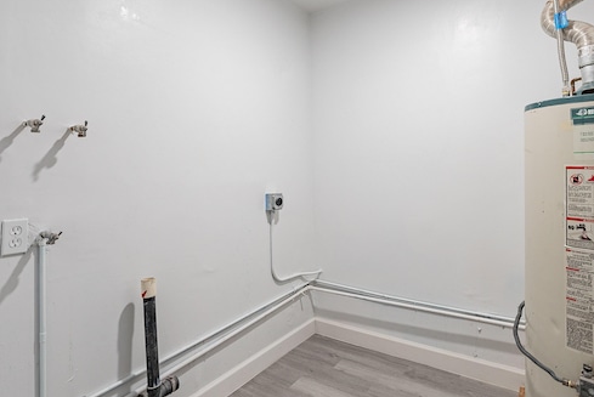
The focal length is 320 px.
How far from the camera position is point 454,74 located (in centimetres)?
210

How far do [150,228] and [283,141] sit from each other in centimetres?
122

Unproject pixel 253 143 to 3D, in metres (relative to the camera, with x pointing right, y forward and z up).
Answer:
(-0.30, 2.21, 0.38)

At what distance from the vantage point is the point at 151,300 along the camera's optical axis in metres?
1.49

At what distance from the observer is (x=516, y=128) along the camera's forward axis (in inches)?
75.3

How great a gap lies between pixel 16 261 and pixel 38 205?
0.21 metres

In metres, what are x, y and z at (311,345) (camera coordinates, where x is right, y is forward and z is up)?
(0.12, 2.56, -1.15)

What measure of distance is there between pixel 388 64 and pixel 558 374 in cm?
203

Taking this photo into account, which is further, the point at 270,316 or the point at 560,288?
the point at 270,316

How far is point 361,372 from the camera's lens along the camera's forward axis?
2.17 m

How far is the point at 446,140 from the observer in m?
2.15

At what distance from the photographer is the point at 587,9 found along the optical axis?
5.61 ft

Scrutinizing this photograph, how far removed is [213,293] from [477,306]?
65.8 inches

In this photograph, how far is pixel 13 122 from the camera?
3.89 feet

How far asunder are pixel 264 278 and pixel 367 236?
854mm

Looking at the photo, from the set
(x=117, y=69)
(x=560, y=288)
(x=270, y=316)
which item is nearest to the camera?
(x=560, y=288)

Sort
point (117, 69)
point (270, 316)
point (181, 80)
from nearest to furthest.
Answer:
point (117, 69) → point (181, 80) → point (270, 316)

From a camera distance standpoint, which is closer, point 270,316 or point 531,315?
point 531,315

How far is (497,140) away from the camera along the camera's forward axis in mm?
1975

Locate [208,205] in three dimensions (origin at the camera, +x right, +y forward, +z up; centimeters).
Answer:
(-52, 191, -4)

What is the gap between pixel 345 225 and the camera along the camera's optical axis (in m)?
2.62

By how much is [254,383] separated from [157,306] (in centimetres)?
89

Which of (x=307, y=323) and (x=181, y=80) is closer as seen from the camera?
(x=181, y=80)
